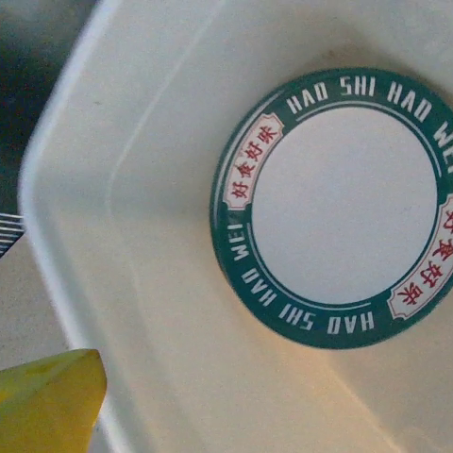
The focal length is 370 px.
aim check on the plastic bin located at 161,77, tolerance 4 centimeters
No
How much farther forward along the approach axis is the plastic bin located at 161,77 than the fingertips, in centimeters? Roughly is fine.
18 centimeters
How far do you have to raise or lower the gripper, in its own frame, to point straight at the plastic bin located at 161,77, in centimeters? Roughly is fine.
6 centimeters up
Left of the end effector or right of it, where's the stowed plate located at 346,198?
Right
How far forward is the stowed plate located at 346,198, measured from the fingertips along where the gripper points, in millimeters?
174 millimeters
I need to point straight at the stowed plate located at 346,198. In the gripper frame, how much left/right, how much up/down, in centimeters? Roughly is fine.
4 centimeters to the right; 2 centimeters down
